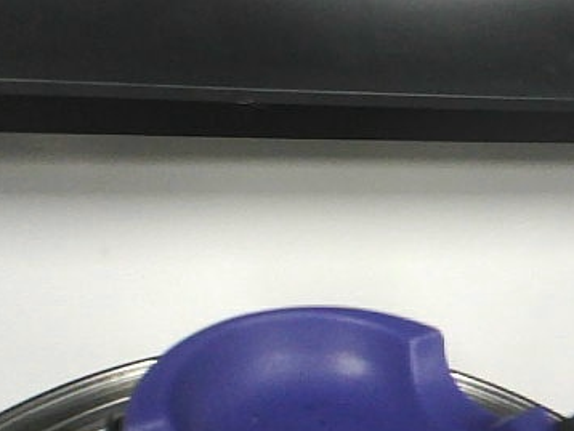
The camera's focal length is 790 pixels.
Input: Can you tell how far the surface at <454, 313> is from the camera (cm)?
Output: 46.7
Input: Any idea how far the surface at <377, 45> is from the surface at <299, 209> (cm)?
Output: 10.6
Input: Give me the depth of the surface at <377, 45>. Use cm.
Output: 36.4
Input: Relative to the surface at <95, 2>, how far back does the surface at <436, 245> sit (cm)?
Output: 10.8
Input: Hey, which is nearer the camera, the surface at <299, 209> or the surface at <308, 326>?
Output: surface at <308, 326>
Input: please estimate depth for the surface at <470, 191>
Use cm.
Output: 44.9
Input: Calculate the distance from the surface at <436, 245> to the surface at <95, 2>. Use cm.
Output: 22.6
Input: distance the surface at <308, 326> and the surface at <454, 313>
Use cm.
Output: 35.0
